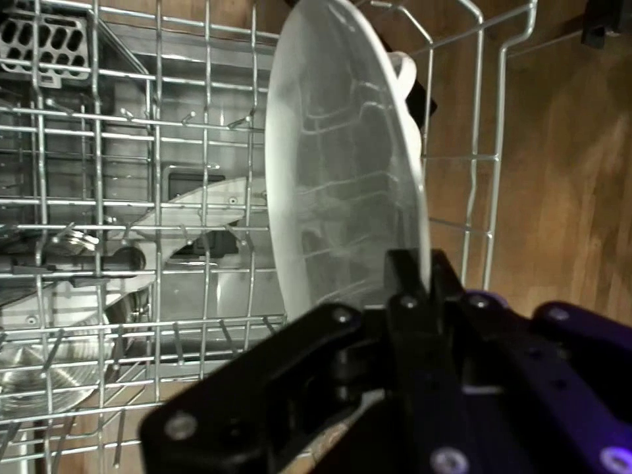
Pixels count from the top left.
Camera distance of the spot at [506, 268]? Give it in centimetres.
127.8 centimetres

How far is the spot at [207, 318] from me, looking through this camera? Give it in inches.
17.6 inches

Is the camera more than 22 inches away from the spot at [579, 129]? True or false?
true

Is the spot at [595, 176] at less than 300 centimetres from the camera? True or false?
true

